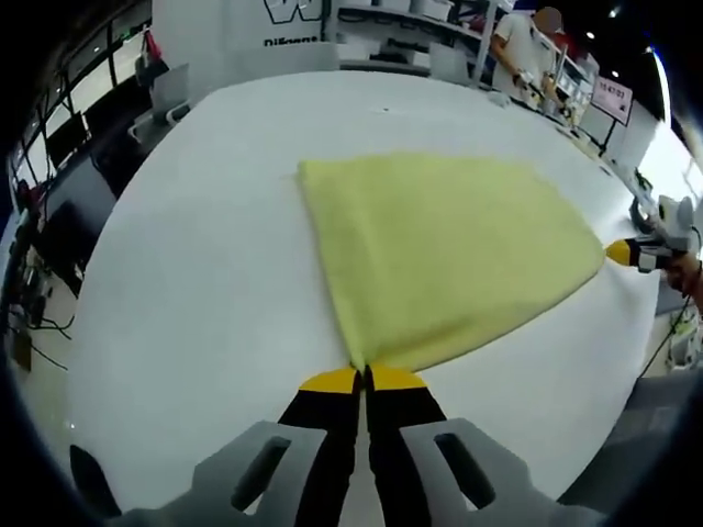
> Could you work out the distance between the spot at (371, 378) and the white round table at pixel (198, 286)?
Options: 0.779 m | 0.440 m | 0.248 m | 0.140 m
0.140 m
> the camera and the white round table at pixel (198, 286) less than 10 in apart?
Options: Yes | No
Yes
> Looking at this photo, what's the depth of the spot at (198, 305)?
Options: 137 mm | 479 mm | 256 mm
137 mm
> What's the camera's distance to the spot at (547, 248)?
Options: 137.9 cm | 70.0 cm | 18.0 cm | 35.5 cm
18.0 cm
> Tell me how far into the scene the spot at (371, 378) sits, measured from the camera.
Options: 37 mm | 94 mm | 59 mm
94 mm
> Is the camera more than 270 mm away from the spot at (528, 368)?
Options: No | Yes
No
